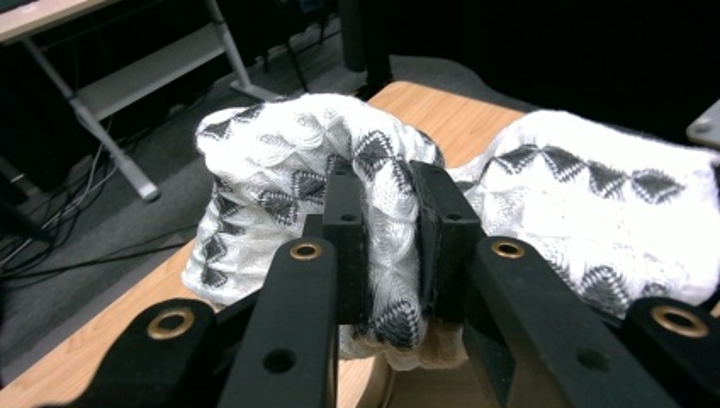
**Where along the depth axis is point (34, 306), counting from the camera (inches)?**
50.9 in.

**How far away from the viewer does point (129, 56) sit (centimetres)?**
Looks like 172.9 cm.

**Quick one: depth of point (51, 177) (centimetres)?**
It's about 175.1 cm away.

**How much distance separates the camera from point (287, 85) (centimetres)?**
Roughly 206.9 cm from the viewpoint.

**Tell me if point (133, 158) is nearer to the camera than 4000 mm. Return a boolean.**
True

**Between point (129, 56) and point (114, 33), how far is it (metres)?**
Roughly 0.113 m in a straight line.

